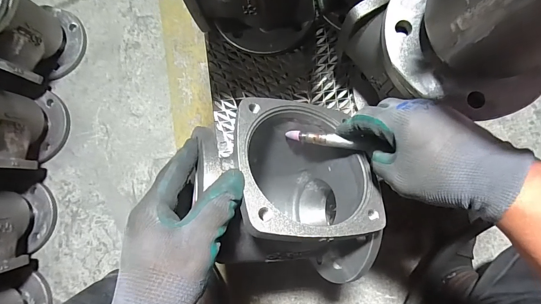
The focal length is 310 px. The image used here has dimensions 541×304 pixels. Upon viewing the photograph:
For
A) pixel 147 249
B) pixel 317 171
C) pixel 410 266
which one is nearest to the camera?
pixel 147 249

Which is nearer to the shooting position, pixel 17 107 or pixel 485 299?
pixel 485 299

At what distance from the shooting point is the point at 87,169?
2.597 feet

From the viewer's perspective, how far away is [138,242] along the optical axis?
22.9 centimetres

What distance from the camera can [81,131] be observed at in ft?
2.609

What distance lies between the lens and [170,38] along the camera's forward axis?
0.791 metres

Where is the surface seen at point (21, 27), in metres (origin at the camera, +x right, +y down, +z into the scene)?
(-0.529, -0.266, 0.688)

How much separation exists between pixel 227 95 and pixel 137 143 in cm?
35.4

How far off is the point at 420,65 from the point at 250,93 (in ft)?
0.982

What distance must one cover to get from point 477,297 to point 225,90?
0.568 m

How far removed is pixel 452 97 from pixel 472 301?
1.385ft

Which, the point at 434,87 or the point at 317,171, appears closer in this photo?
the point at 434,87

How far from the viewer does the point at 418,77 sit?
30.7 centimetres

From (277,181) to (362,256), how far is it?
0.496 feet

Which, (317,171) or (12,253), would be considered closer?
(317,171)

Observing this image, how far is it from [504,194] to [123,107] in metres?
0.799

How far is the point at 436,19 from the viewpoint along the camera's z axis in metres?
0.269

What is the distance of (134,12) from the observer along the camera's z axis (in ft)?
2.664

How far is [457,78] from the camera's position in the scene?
29.8 cm

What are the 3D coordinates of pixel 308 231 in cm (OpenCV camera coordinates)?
(3.4, 7.0, 26.8)

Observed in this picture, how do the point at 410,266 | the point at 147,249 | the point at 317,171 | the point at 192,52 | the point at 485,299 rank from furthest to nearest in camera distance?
the point at 192,52
the point at 410,266
the point at 485,299
the point at 317,171
the point at 147,249

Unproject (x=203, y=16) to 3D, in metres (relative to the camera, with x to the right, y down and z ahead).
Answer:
(-0.095, -0.194, 0.443)

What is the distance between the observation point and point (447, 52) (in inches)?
10.53
